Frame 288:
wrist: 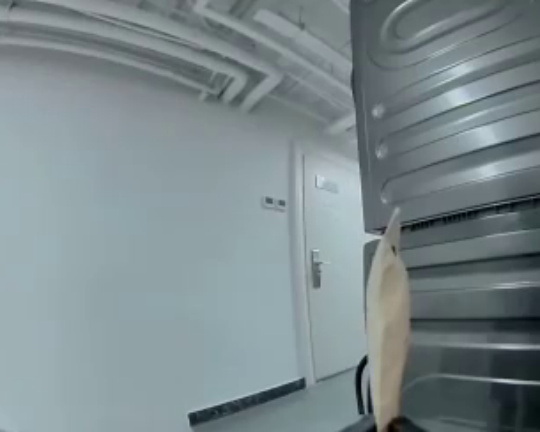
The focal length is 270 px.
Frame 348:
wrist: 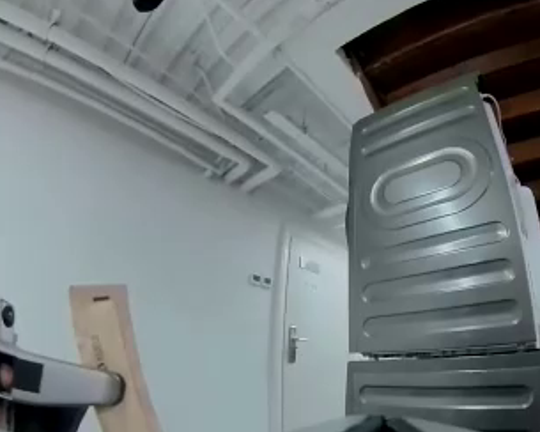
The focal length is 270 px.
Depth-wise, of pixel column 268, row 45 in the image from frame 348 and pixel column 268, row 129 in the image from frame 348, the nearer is pixel column 268, row 45 in the image from frame 348.
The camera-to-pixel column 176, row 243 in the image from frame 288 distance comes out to 181.7 cm.
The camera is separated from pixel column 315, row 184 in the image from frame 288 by 248.8 cm.
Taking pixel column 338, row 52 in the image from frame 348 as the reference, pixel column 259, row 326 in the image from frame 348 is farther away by 71.5 cm.
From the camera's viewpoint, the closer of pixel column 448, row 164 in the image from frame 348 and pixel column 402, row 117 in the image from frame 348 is pixel column 448, row 164 in the image from frame 348.
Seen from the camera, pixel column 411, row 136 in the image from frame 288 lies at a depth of 45.9 cm.
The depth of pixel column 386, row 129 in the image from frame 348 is 84.6 cm.
